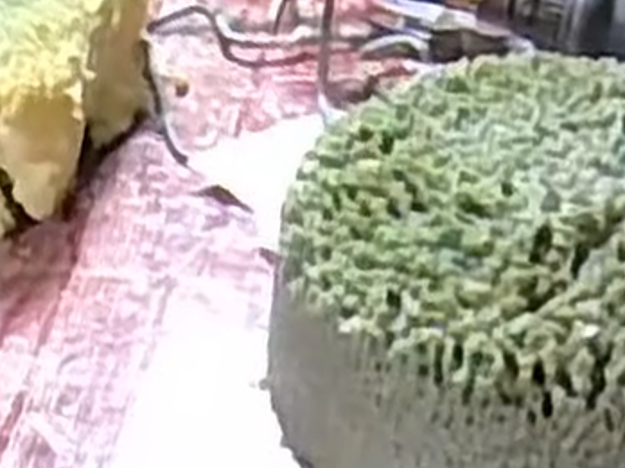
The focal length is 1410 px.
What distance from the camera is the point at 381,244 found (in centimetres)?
25.9

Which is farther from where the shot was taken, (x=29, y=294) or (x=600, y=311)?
(x=29, y=294)

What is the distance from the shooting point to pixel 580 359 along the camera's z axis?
0.235 metres

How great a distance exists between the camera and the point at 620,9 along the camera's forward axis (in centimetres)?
35.0

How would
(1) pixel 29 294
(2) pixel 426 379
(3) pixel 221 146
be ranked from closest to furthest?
(2) pixel 426 379
(1) pixel 29 294
(3) pixel 221 146

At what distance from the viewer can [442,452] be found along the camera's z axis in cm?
24.7

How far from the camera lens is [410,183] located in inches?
10.78

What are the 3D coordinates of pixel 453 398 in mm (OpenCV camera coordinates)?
(24, 28, 241)

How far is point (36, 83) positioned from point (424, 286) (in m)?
0.116

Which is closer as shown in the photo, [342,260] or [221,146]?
[342,260]

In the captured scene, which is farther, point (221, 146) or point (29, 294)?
point (221, 146)

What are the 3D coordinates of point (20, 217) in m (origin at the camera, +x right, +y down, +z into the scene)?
(-0.070, -0.004, 0.336)

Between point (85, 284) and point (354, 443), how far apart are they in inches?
3.61

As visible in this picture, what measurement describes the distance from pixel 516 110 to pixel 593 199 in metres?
0.033

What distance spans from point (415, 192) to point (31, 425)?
0.093 metres

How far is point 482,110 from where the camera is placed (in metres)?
0.289

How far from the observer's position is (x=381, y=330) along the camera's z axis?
247mm

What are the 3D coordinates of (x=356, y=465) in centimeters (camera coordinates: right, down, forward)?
(0.8, 4.2, 26.2)

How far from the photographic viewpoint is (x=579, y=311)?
242 mm

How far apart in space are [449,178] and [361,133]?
23 mm

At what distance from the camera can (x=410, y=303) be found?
249mm

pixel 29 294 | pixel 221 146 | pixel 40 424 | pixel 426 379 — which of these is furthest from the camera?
pixel 221 146

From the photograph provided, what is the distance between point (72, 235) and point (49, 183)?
1.5 centimetres
